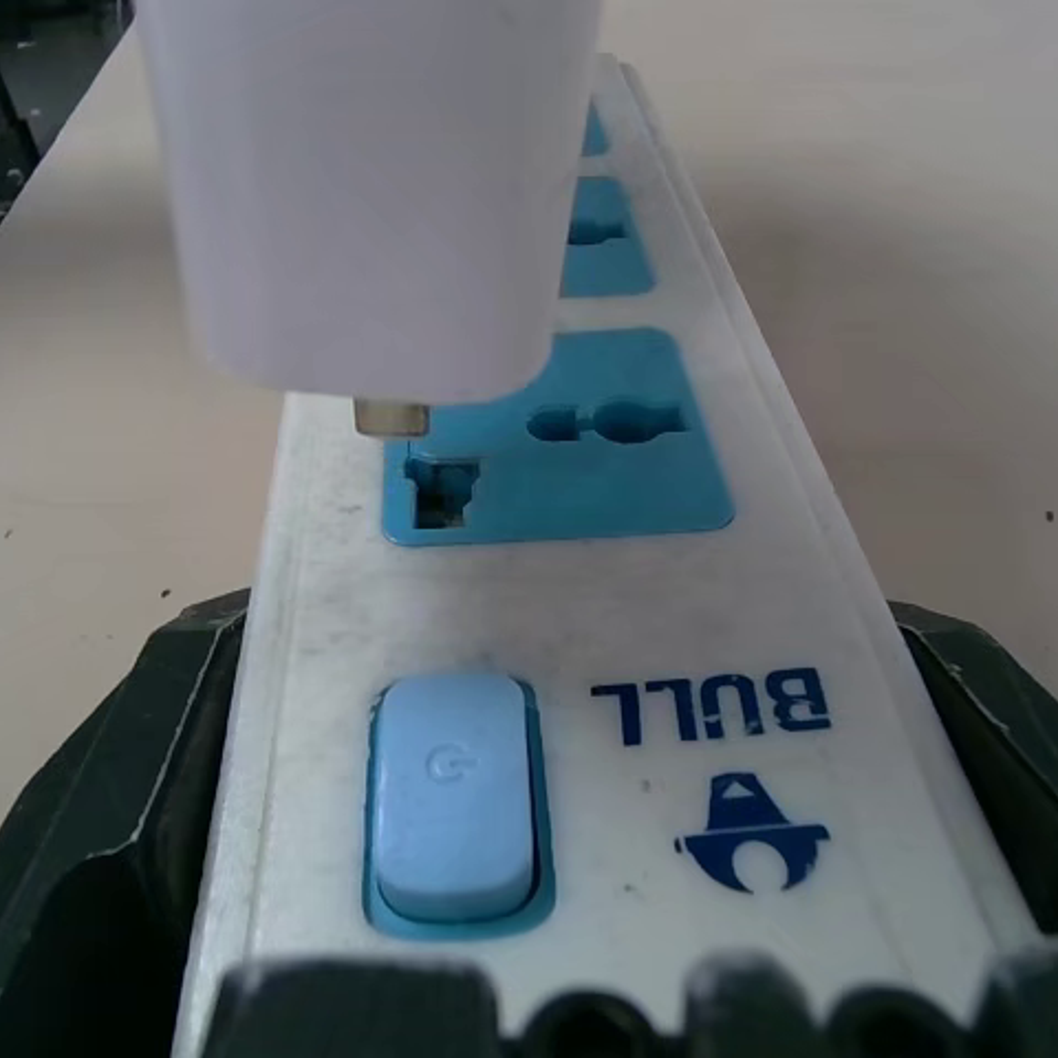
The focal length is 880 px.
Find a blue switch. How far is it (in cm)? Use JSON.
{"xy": [446, 794], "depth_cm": 6.3}
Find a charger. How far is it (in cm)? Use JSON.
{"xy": [369, 177], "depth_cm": 5.5}
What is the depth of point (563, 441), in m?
0.087
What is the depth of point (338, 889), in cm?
6.1
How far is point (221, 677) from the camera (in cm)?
7.4
